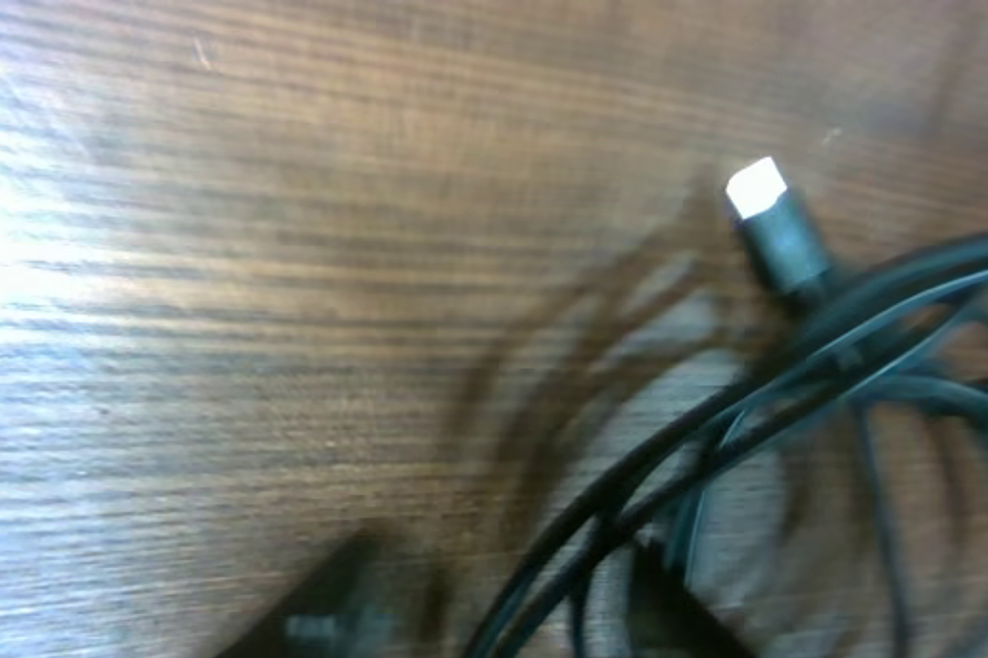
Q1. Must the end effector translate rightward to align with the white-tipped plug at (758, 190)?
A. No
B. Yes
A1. B.

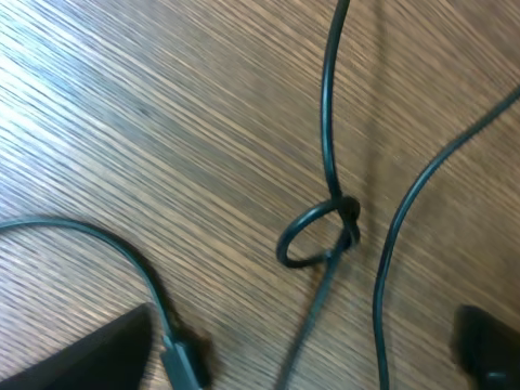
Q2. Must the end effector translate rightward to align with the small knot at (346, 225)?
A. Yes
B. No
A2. A.

